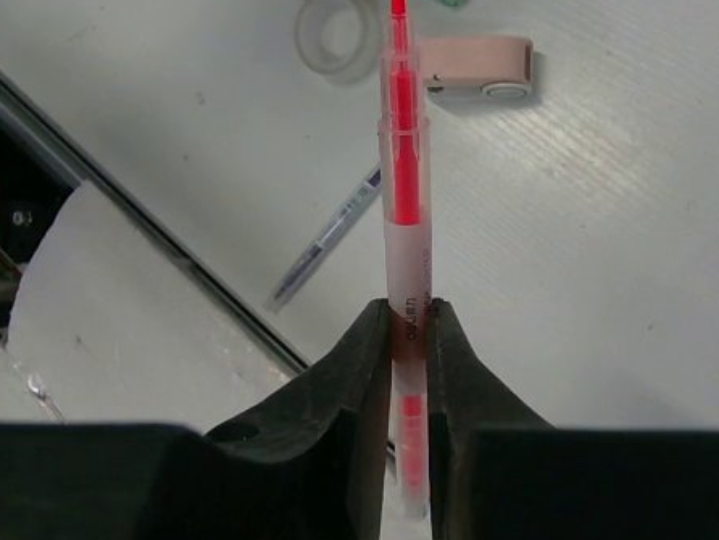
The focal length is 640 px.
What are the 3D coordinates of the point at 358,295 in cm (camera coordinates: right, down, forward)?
(0.1, 1.4, 36.9)

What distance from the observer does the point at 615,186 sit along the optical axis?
0.992 feet

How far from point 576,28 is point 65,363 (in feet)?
1.317

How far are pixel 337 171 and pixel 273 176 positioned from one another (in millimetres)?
45

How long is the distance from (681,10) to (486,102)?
0.351 feet

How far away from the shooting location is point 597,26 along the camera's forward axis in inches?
12.03

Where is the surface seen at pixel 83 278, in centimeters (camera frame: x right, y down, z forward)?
(-18.8, 0.5, 45.9)

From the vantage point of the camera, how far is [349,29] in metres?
0.371

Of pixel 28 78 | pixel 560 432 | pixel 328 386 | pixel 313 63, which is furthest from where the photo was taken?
pixel 28 78

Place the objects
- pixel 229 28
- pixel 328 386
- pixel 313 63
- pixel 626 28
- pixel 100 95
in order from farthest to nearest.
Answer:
pixel 100 95 > pixel 229 28 > pixel 313 63 > pixel 626 28 > pixel 328 386

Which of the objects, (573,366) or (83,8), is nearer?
(573,366)

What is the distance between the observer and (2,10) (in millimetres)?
512

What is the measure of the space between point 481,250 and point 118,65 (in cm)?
29.5

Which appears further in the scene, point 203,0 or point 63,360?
point 63,360

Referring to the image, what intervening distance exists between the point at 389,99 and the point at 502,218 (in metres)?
0.226

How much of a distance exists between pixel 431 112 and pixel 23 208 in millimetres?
317

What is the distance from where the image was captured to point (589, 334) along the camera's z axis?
1.015 ft

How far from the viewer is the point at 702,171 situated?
0.284 m

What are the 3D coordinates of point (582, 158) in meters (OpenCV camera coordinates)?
(0.114, -0.057, 0.310)

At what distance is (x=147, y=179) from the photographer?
1.452 feet

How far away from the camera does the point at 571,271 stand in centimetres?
31.3

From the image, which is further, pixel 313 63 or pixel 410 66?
pixel 313 63

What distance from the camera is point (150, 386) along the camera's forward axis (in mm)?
432
